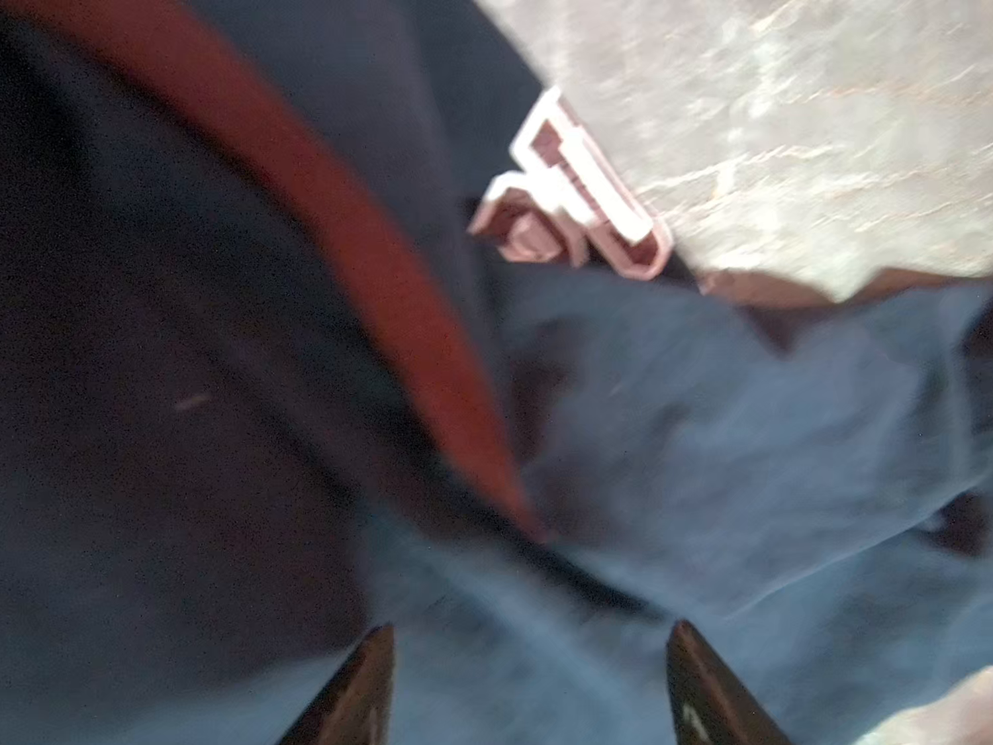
Across and up/down, how far is the maroon strap from where the TCP is pointing? Give it in meters. No need to be exact.
Answer:
0.07 to the left; 0.11 up
if the hand moves 0.07m straight ahead, does it still fall short of the maroon strap
Answer:
No
